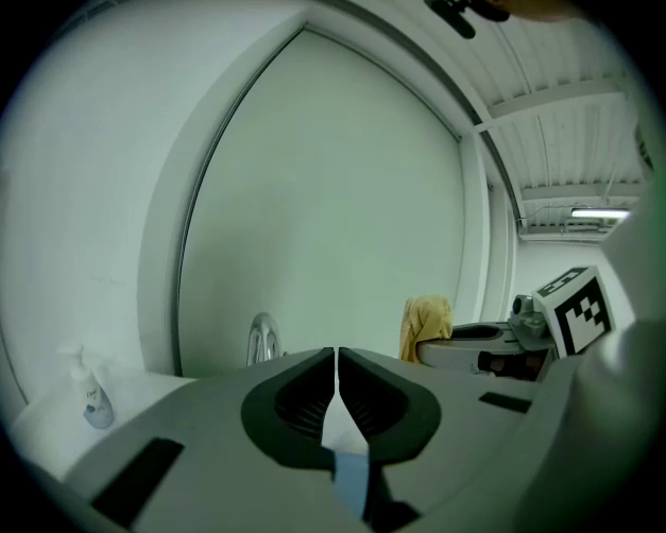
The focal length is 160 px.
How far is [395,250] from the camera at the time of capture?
2.319 feet

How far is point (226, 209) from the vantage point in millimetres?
406

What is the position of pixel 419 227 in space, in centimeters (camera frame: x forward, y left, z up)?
(78.4, -45.8, 20.8)

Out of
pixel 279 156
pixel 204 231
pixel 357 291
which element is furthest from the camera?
pixel 357 291

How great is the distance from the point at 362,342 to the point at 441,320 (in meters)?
0.582

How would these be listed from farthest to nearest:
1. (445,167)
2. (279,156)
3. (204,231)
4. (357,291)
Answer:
1. (445,167)
2. (357,291)
3. (279,156)
4. (204,231)

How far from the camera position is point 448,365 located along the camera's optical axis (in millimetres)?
119

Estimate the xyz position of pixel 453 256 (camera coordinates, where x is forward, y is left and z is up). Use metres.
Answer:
(0.996, -0.862, 0.074)

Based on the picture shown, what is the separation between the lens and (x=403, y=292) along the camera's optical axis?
74.9cm

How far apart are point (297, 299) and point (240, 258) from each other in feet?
0.726

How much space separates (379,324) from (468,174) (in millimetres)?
1484

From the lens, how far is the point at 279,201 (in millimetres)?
473

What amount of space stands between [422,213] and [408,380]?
3.046 feet

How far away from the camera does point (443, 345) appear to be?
0.129 m

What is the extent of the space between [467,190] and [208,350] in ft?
6.229

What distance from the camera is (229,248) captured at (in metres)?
0.418

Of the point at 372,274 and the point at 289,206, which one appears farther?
the point at 372,274

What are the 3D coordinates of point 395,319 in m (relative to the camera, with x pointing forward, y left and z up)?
(0.735, -0.306, -0.258)

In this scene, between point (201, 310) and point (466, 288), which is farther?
point (466, 288)

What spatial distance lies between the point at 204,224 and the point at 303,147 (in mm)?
415

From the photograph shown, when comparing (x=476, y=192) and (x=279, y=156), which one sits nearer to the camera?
(x=279, y=156)

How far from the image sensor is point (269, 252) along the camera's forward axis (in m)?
0.470

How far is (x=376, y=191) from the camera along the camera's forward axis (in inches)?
25.22
